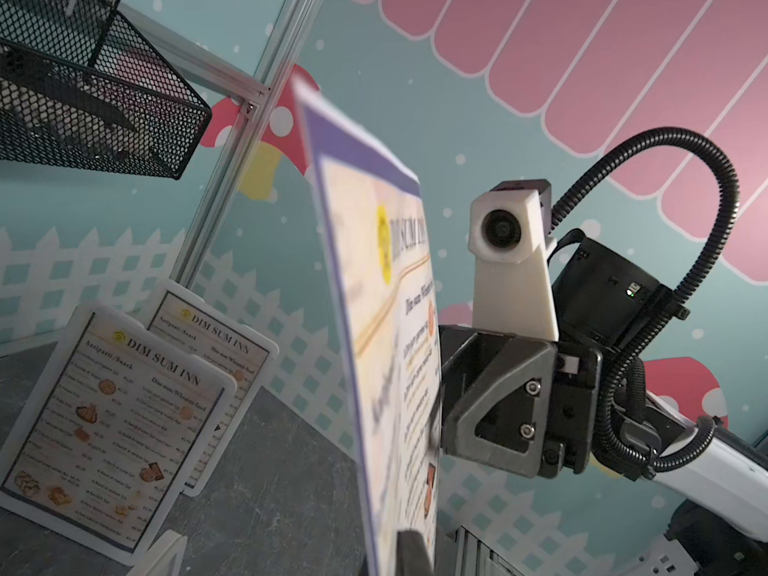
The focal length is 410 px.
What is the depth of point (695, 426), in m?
0.352
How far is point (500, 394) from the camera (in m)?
0.182
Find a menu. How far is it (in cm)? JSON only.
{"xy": [100, 454], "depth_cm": 42.3}
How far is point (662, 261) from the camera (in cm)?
63.6
